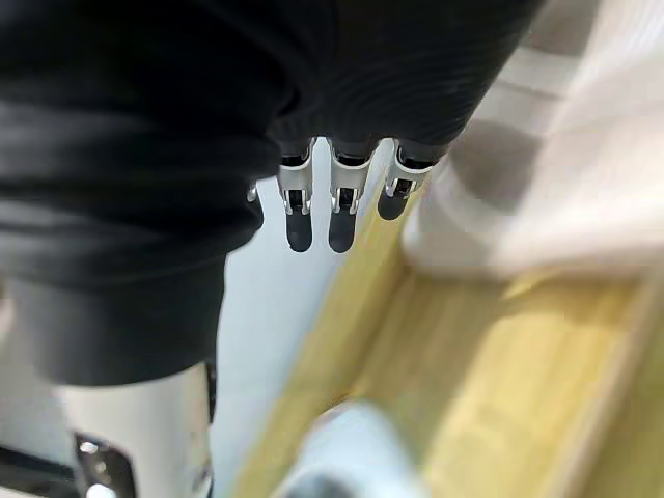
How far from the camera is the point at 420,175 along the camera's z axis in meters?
0.123

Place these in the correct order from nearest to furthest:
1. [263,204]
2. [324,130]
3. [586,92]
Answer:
[324,130] < [586,92] < [263,204]

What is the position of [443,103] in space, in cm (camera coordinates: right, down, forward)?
(2.4, -3.1, 6.2)

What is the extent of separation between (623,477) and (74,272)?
0.229 m

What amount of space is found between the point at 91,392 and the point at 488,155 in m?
0.244

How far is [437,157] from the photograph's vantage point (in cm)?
10.8

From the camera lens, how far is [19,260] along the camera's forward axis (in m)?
0.042

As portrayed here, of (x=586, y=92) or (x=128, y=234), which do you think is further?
(x=586, y=92)

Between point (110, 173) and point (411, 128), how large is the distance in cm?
5.8

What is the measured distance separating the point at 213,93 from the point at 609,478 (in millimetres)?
218

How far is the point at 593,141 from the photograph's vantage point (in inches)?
6.20

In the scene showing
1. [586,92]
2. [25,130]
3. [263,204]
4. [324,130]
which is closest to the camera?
[25,130]

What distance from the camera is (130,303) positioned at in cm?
4.7

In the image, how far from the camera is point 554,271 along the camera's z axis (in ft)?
0.594

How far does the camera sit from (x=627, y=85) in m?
0.147

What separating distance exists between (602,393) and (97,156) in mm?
200

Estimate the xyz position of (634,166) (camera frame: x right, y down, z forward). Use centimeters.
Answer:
(13.5, -4.1, 13.3)

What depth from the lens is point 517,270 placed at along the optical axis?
20.2cm

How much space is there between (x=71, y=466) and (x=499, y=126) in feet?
1.593

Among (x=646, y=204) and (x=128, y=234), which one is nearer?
(x=128, y=234)

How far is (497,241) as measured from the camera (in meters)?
0.209

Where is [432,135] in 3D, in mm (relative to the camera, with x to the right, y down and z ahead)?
(26, -30, 74)

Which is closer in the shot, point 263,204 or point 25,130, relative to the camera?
point 25,130
